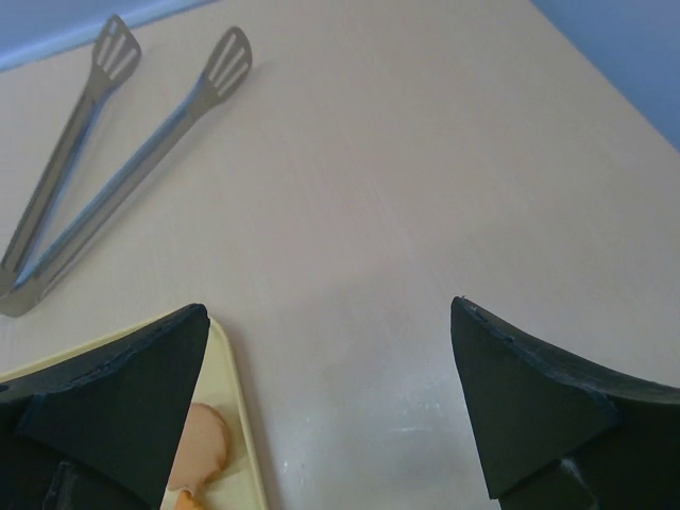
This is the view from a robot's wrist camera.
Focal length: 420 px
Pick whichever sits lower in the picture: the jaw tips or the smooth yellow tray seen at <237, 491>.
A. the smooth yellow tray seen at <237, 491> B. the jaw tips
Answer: A.
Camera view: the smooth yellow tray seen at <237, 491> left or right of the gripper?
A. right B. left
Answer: B.
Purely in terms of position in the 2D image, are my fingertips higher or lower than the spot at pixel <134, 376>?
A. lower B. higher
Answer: B.
